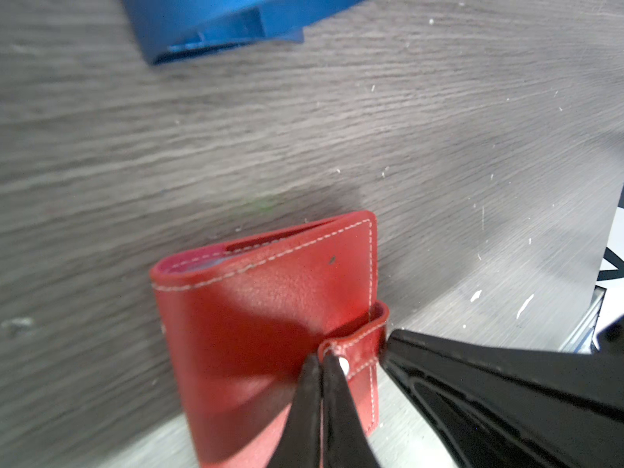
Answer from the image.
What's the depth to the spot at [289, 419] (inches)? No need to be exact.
About 3 in from the camera.

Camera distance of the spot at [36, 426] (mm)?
Roughly 68 mm from the viewpoint.

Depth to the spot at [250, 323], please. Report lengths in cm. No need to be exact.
It's roughly 7 cm from the lens.

